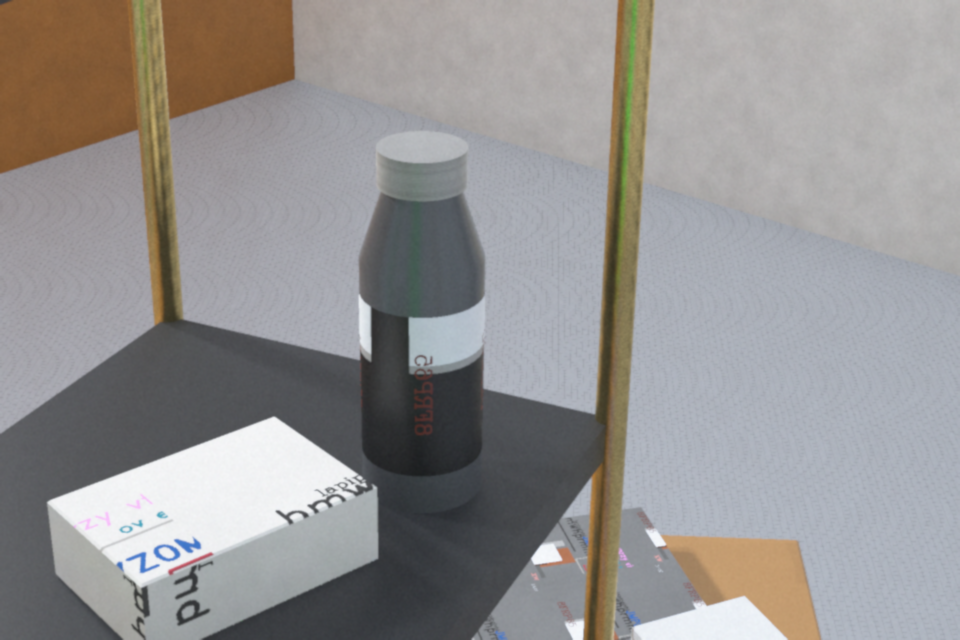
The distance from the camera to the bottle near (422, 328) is 0.53 m.
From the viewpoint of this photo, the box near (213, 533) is 0.50 m away.
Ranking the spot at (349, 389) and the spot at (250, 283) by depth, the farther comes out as the spot at (250, 283).
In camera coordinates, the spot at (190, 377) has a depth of 0.65 m.
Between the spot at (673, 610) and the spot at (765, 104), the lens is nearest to the spot at (673, 610).
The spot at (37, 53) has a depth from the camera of 3.48 m.
